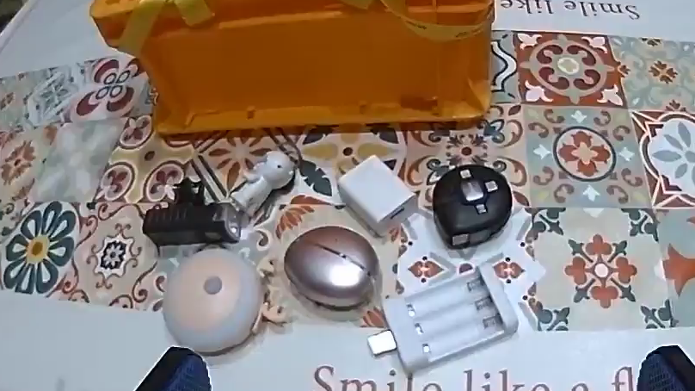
<question>From the camera, how far is the round pinkish-white gadget? A rough figure will do.</question>
<answer>About 311mm.</answer>
<question>From the camera, how far is the white battery holder? A rough figure will do.</question>
<answer>About 327mm.</answer>
<question>From the camera, how far is the black charger? A rough figure will do.</question>
<answer>About 351mm.</answer>
<question>From the camera, how far is the white plug cube? A rough figure will do.</question>
<answer>About 362mm.</answer>
<question>From the camera, how far is the orange crate? A rough figure will do.</question>
<answer>About 386mm.</answer>
<question>From the camera, how far is the black adapter? A rough figure will do.</question>
<answer>About 348mm.</answer>
<question>What's the grasp width for the rose-gold oval case? A rough figure will do.</question>
<answer>61mm wide.</answer>
<question>Not the length, the width: how wide is the black adapter? A rough figure will do.</question>
<answer>Just about 54mm.</answer>
